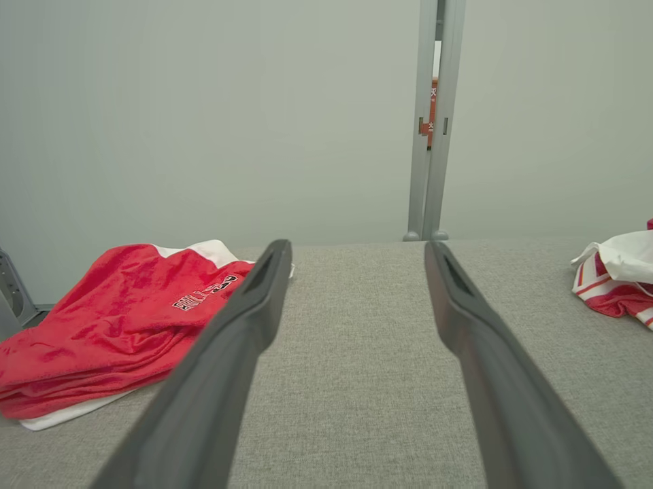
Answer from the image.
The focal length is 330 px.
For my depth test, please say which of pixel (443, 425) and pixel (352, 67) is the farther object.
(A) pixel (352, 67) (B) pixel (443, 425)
A
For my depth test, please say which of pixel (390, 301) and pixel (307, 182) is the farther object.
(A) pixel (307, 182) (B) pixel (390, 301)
A
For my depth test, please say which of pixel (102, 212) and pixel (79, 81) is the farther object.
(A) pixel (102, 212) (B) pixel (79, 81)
A
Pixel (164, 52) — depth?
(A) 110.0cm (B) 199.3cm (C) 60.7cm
C
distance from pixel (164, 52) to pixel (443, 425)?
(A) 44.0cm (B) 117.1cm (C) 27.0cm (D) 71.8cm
D
